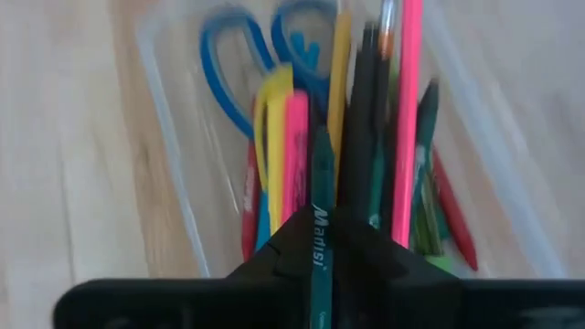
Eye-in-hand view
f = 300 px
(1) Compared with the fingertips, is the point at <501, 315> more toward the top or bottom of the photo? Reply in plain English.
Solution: The point at <501, 315> is closer to the bottom edge than the fingertips.
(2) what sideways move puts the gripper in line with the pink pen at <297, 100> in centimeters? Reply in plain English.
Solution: The off-center distance of the pink pen at <297, 100> from the gripper centerline is 0.9 cm left.
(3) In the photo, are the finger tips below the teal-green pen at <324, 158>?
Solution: Yes.
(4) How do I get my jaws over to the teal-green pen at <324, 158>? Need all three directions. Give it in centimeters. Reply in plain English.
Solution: Relative to the gripper's fingertips, the teal-green pen at <324, 158> is positioned 0.0 cm right, 2.0 cm up and 0.8 cm forward.
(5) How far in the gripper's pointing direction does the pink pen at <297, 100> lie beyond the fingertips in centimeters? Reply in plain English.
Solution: Along the gripper's pointing direction, the pink pen at <297, 100> lies ahead of the fingertips by 3.1 cm.
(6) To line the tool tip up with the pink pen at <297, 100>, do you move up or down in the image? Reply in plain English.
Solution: In the wrist camera image, pointing straight at the pink pen at <297, 100> requires the gripper to move up.
